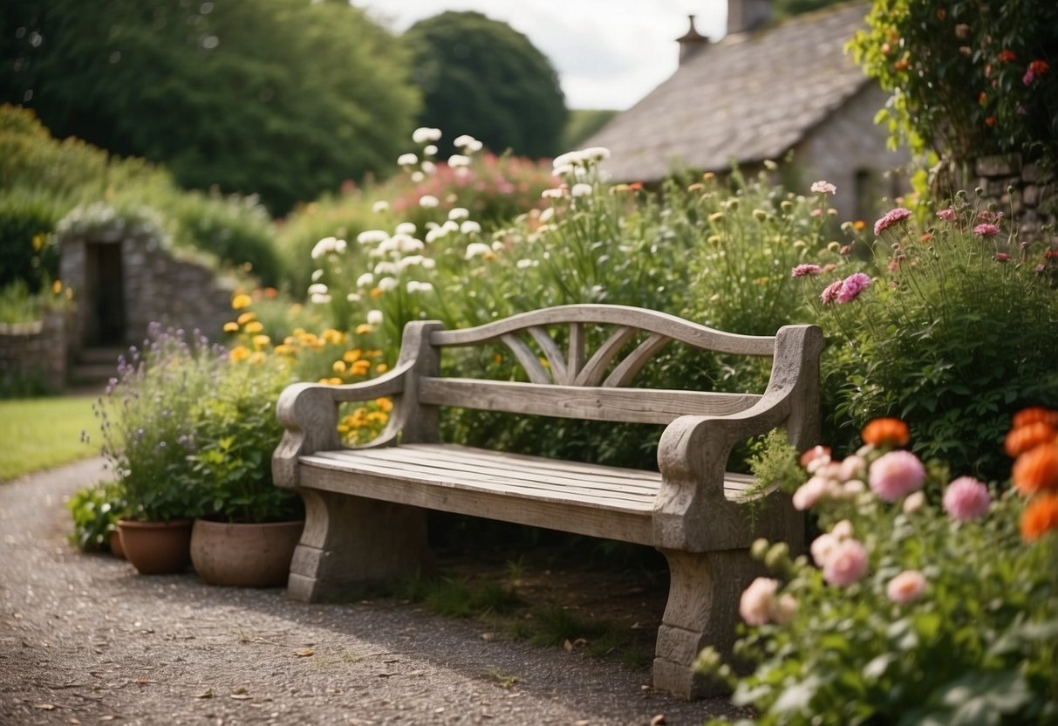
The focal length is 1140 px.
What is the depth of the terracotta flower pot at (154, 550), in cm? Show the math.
Endpoints: (117, 528), (191, 528)
Actual span: about 34.3 cm
Apparent span = 191 - 117 = 74 px
Distance from the camera = focal length * actual span / apparent span = 1140 * 34.3 / 74 = 528.4 cm
